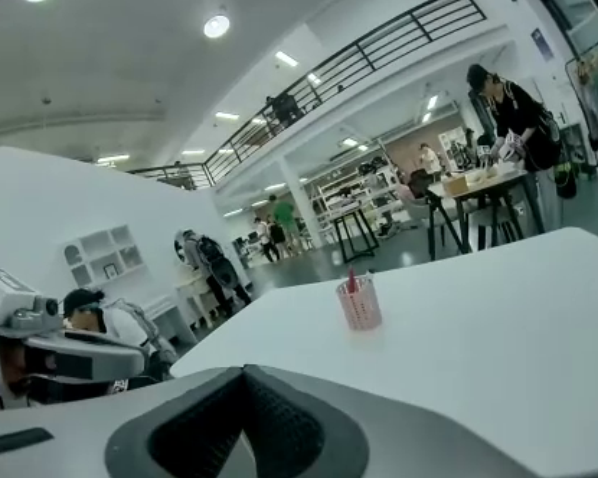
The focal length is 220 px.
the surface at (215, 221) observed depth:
438 cm
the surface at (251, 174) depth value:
544 cm
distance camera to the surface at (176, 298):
284 cm
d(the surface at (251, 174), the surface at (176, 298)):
371 cm
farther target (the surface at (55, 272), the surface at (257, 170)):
the surface at (257, 170)
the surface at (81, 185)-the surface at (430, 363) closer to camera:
the surface at (430, 363)
